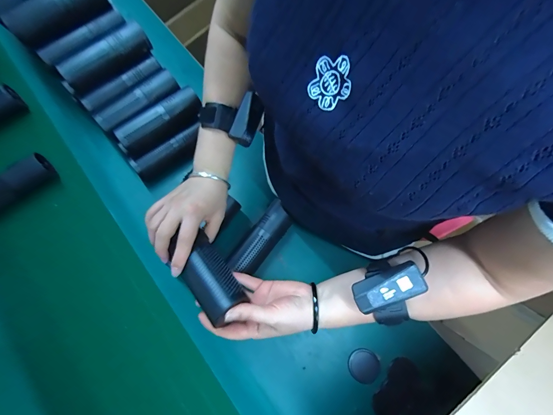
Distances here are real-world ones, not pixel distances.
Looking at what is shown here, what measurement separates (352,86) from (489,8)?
0.251 feet

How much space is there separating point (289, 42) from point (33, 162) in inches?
23.47

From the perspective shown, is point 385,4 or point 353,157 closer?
point 385,4

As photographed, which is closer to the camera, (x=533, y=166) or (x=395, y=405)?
(x=533, y=166)

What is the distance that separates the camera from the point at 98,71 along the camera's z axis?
53.5 cm

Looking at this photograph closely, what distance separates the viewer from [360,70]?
0.18 m

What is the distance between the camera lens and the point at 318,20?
192mm

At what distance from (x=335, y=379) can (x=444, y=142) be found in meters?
0.46

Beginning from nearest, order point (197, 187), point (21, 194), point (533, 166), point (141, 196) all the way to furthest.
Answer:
1. point (533, 166)
2. point (197, 187)
3. point (21, 194)
4. point (141, 196)

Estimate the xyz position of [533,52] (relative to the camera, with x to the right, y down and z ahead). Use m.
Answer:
(0.116, -0.070, 0.128)

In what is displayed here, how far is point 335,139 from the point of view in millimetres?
210

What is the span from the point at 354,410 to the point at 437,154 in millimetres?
474

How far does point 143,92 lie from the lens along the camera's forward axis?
0.53 metres

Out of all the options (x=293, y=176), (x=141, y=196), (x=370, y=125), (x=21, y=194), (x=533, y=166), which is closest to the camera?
(x=533, y=166)

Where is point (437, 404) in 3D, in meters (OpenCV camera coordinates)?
(0.259, 0.317, 0.455)

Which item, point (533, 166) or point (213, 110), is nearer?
point (533, 166)

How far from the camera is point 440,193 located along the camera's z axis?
0.18 m

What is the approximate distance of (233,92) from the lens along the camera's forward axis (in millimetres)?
390

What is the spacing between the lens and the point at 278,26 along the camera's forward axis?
214mm

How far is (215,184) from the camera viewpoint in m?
0.39

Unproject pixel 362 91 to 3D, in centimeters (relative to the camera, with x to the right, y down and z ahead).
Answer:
(5.7, -7.7, 18.7)

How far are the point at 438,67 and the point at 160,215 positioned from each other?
33.4 cm

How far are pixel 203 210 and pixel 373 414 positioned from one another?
43.1 cm
